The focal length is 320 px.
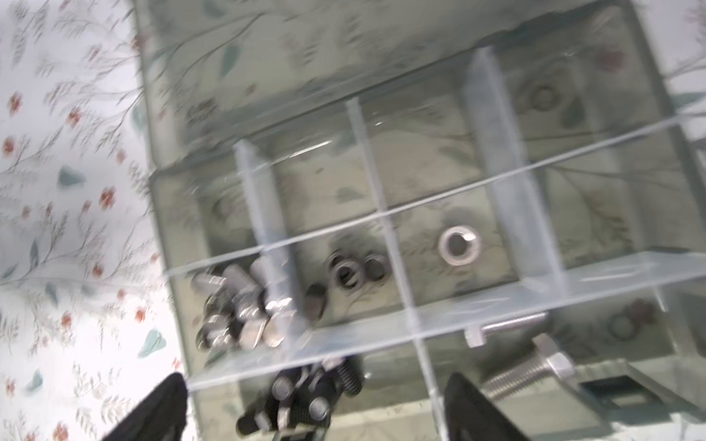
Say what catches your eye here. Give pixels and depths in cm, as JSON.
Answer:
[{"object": "black screws", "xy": [297, 406], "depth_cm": 21.6}]

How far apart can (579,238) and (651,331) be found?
6.3cm

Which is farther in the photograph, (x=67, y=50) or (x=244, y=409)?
(x=67, y=50)

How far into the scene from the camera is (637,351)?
0.217 m

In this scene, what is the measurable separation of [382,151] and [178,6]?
0.695 ft

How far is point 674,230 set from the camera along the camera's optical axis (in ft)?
0.630

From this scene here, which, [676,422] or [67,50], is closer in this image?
[676,422]

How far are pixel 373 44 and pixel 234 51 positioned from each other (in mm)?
113

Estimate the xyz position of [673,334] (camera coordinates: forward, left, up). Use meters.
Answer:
(0.212, -0.186, -0.062)

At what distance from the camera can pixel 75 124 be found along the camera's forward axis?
0.857ft

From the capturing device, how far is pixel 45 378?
0.261 m

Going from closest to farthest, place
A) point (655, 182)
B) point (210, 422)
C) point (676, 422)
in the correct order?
point (655, 182)
point (676, 422)
point (210, 422)

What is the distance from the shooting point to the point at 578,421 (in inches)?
7.16

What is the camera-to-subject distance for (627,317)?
218mm

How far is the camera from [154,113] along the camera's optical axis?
0.253 m

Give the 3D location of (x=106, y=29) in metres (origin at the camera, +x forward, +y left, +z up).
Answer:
(0.259, 0.225, 0.164)

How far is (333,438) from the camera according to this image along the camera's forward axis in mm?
209

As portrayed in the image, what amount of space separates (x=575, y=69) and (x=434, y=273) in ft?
0.502
